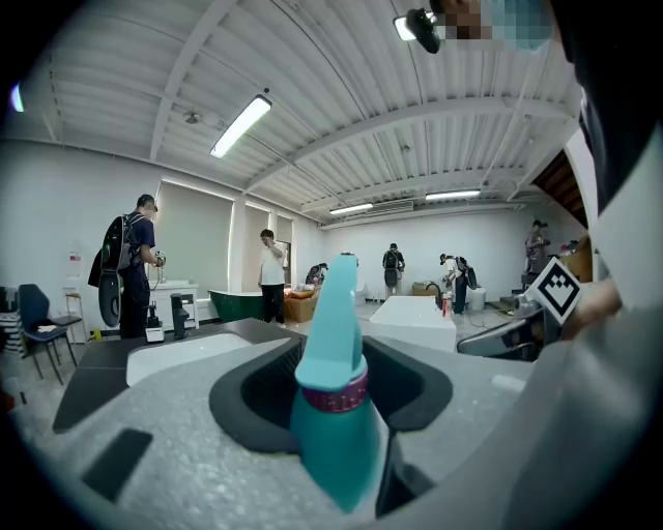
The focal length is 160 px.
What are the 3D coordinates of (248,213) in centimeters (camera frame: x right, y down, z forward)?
(-203.8, -118.8, 345.9)

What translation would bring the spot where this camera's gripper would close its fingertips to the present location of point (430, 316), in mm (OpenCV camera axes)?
(1021, 511, 1318)

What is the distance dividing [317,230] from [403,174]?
10.914 ft

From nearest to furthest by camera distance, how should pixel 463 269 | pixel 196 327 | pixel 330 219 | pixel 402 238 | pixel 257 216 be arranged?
pixel 196 327 → pixel 463 269 → pixel 257 216 → pixel 402 238 → pixel 330 219

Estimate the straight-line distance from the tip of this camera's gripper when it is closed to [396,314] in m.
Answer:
1.737

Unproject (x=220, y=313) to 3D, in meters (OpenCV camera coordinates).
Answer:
(-2.017, 0.921, 2.407)

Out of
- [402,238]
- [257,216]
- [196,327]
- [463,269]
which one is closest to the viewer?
[196,327]

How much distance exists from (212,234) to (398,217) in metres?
4.740

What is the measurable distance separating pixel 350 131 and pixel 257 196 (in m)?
2.584

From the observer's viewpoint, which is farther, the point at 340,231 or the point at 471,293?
the point at 340,231

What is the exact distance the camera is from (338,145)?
189.6 centimetres

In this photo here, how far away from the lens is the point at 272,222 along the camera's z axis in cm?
399.1

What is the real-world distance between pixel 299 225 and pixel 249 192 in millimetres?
1988

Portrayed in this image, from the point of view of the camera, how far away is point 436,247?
3976mm

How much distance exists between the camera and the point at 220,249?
9.505 ft

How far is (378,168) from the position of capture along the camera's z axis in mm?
2705

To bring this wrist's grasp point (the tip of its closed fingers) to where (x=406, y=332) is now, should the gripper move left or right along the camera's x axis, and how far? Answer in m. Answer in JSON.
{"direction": "right", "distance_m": 0.662}

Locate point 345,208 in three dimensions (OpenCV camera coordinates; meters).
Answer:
(0.360, -1.419, 3.976)

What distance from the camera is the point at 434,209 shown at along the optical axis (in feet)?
12.503

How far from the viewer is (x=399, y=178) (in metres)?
3.008

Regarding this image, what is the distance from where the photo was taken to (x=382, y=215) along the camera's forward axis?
4461mm

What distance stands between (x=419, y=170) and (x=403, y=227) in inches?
80.59

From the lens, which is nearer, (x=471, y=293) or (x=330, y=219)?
(x=471, y=293)

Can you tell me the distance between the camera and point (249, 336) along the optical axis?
0.564m

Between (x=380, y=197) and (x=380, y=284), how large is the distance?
101.18 inches

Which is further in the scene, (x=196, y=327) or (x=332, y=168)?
(x=332, y=168)

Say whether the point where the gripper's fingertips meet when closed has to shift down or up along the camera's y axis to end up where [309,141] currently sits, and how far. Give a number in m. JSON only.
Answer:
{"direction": "up", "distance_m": 1.924}
